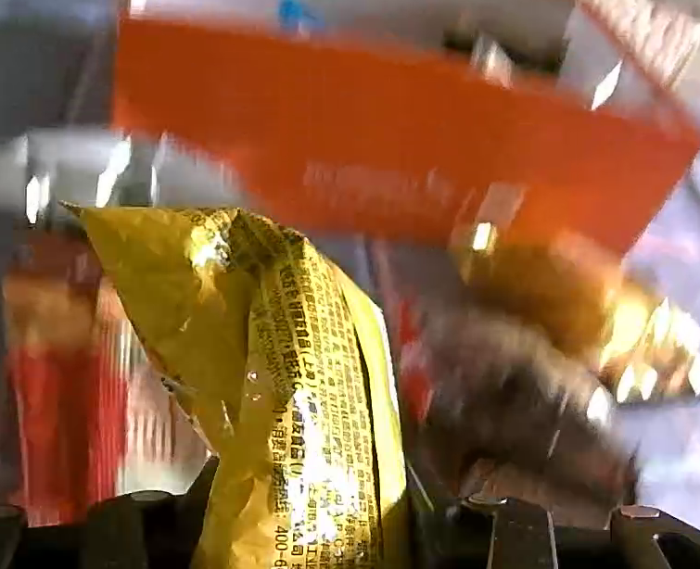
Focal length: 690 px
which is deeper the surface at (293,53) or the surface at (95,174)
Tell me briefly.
The surface at (293,53) sits farther back.

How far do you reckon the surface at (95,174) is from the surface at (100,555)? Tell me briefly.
The distance is about 14.9 centimeters.

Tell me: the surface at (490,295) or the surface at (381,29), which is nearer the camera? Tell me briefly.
The surface at (490,295) is closer to the camera.

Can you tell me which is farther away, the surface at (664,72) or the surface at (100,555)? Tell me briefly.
I'd go with the surface at (664,72).

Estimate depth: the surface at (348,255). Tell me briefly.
Depth: 33.1 centimeters.

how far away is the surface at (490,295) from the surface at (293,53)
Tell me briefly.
Straight line: 14.4 centimeters.

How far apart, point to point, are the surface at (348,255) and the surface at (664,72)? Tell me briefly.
95.6 centimeters

